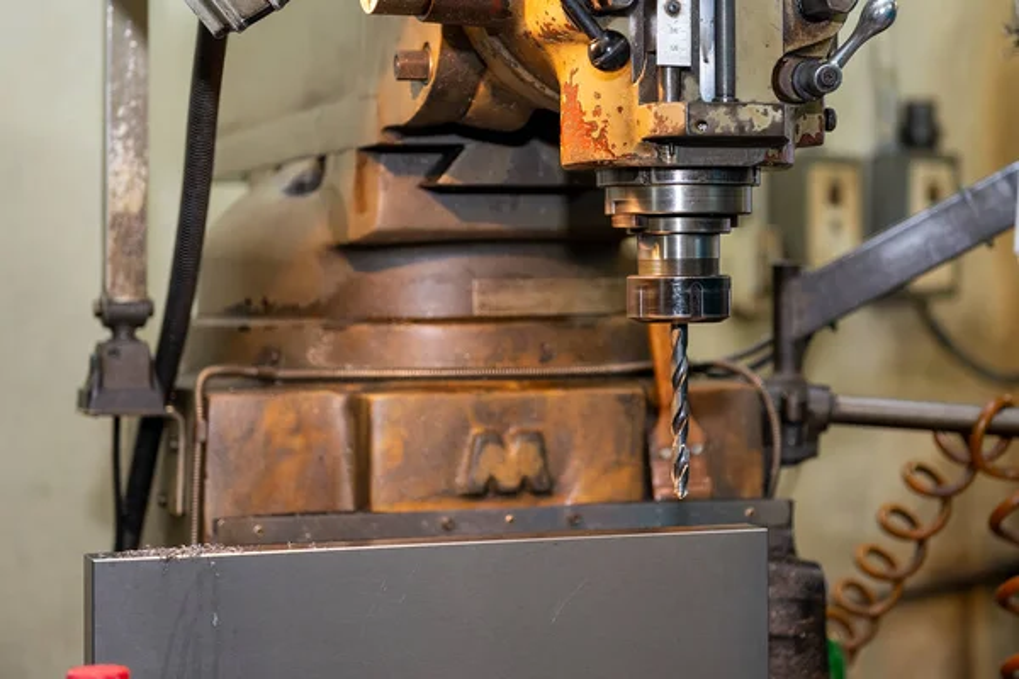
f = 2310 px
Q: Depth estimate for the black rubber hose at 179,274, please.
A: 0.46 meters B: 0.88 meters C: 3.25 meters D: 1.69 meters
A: D: 1.69 meters
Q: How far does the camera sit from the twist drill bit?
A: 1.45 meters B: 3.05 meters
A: A: 1.45 meters
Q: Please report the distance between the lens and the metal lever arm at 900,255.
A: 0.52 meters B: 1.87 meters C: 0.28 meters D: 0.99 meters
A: B: 1.87 meters
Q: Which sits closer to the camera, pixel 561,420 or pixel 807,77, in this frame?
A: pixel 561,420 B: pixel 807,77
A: B: pixel 807,77
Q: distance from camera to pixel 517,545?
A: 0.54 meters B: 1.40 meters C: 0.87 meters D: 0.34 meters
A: B: 1.40 meters
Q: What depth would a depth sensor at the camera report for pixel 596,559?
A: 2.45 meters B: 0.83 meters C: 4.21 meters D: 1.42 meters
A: D: 1.42 meters
